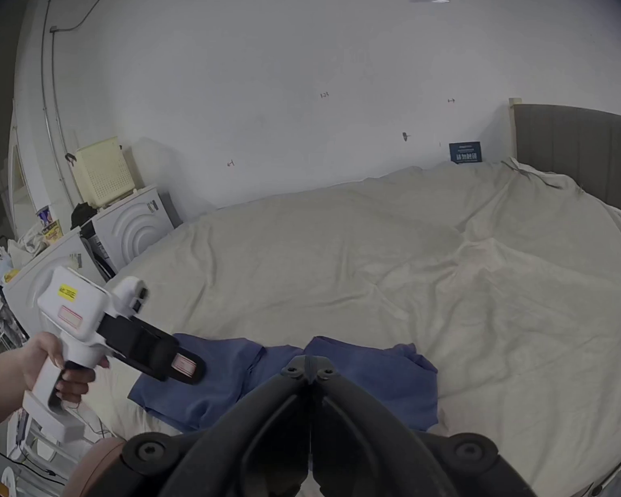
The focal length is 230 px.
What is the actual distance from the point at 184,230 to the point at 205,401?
1111 mm

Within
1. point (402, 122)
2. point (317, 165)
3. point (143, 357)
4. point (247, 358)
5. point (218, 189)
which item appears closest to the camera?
point (143, 357)

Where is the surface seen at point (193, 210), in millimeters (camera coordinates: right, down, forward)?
(-848, -284, 1528)

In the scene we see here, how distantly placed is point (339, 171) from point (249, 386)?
1090 millimetres

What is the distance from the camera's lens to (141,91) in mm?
1099

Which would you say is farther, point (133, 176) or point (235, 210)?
point (133, 176)

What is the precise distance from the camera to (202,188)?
141.5 centimetres

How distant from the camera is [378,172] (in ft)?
3.636

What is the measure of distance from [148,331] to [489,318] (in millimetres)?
434

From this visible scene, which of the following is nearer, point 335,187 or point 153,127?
point 335,187

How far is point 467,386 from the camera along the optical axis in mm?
192

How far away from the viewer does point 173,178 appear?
4.690 ft

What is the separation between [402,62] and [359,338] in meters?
1.176

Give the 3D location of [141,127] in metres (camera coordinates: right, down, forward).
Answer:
(-1.249, -0.913, 1.257)

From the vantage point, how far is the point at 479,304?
11.10 inches

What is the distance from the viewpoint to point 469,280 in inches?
12.78

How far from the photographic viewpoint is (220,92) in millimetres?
1055

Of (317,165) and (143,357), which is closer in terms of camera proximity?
(143,357)

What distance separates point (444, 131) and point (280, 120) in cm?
83.5

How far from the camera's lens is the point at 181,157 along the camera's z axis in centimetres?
132.4

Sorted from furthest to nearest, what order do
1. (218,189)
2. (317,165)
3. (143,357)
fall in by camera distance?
1. (218,189)
2. (317,165)
3. (143,357)

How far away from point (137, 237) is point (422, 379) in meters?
1.555

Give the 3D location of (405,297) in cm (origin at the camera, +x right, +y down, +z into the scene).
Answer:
(15.3, 7.9, 34.6)
